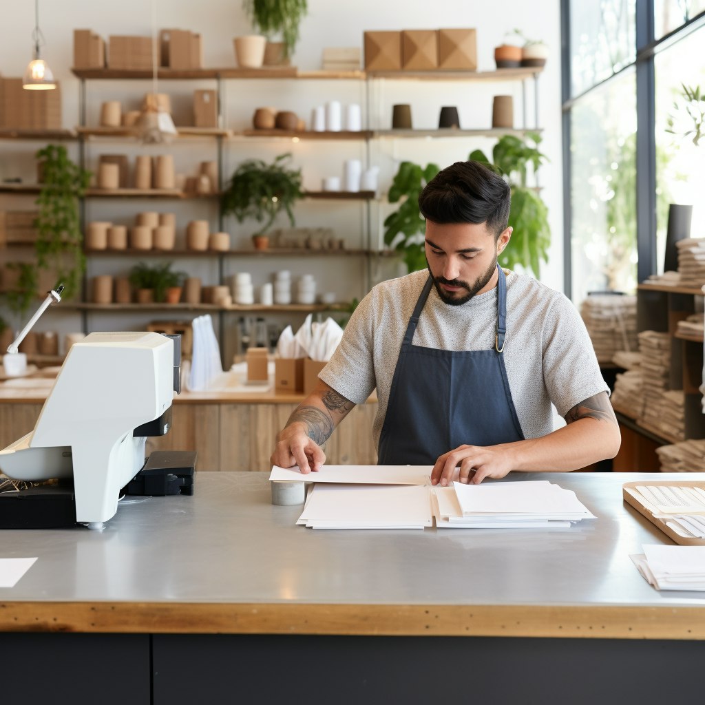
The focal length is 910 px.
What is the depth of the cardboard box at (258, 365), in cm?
443.0
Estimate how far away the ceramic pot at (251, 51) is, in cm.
615.2
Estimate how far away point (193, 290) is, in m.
6.43
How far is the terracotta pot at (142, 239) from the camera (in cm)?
632.0
